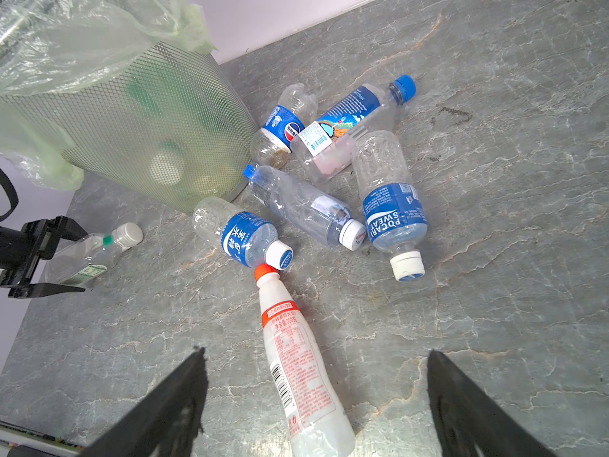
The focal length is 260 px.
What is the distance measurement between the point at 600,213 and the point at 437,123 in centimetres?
19.0

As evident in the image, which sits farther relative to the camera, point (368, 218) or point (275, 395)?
point (275, 395)

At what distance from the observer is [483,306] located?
252 millimetres

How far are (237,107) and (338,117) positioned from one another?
0.559 feet

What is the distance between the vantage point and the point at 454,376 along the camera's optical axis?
77 millimetres

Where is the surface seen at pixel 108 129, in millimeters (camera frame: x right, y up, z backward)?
(-207, 99, -278)

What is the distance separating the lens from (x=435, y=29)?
15.29 inches

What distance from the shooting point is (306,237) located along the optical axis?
1.192ft

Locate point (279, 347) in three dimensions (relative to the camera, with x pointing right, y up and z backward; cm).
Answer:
(-2.4, -11.3, -26.8)

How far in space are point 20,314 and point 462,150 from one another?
0.89 metres

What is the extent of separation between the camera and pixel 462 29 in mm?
369

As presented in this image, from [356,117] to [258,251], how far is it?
0.20 metres

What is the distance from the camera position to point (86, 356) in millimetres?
466

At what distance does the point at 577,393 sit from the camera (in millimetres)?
208

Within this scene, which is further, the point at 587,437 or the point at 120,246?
the point at 120,246

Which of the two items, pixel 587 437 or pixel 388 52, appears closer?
pixel 587 437

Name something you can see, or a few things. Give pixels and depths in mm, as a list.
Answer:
- bin [136, 118]: 286 mm
- red cap [265, 270]: 337 mm

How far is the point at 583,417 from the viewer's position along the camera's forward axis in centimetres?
20.2
